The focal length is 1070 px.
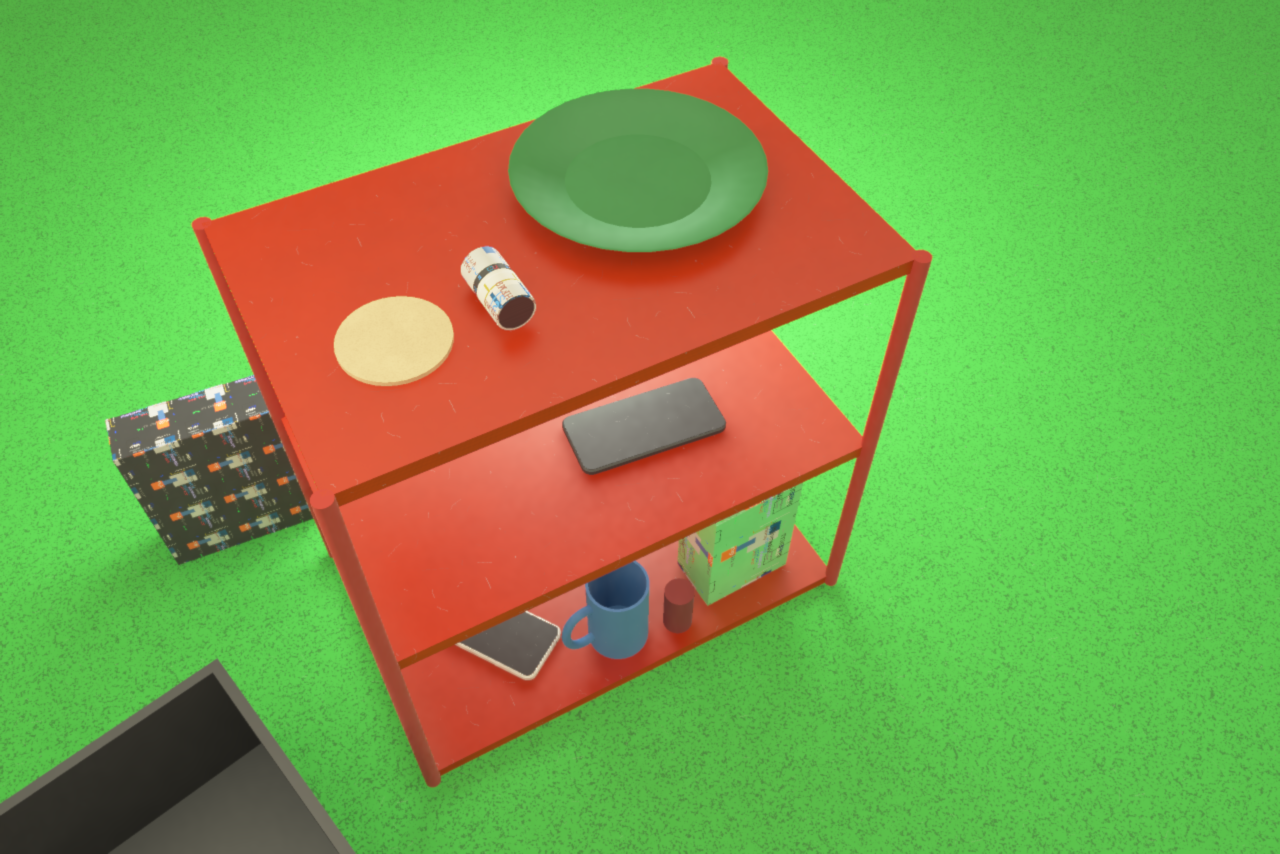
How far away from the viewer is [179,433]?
3.668 ft

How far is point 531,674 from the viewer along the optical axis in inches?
45.15

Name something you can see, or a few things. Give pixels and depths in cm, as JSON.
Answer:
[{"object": "cylinder", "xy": [678, 605], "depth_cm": 113.9}, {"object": "box", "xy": [208, 469], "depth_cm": 116.1}]

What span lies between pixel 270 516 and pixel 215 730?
287 millimetres

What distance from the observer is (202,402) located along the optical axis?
3.755 ft

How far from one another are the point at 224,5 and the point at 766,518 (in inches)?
61.48

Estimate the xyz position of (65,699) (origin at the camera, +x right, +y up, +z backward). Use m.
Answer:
(-0.619, -0.294, -1.150)

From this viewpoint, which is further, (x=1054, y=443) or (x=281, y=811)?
(x=1054, y=443)

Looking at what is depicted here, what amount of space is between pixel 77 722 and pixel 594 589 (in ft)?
1.86

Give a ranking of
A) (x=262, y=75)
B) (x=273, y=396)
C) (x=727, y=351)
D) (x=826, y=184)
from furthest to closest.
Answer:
(x=262, y=75)
(x=727, y=351)
(x=273, y=396)
(x=826, y=184)

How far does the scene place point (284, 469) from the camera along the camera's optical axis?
121.1cm

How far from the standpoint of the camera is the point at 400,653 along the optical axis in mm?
902

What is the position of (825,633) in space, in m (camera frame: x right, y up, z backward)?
(0.209, -0.233, -1.206)

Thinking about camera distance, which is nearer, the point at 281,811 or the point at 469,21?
the point at 281,811

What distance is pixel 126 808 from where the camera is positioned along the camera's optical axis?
1.02m

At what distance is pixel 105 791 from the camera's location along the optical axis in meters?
0.98

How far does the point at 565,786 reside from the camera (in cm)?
109.5

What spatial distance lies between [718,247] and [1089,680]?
679 mm
